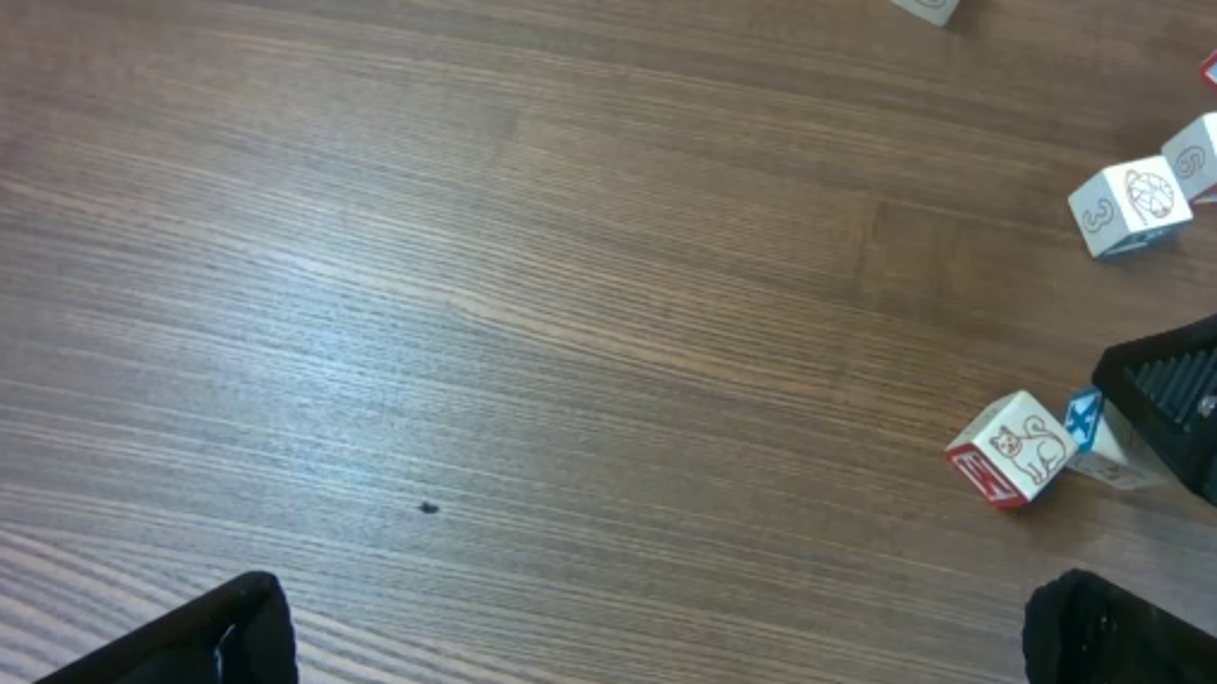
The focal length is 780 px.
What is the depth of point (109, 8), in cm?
35.3
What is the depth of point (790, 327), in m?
0.33
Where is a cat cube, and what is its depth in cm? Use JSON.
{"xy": [1129, 205], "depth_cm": 31.6}
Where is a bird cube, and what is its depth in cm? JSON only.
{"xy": [1011, 452], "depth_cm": 28.4}
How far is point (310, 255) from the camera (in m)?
0.33
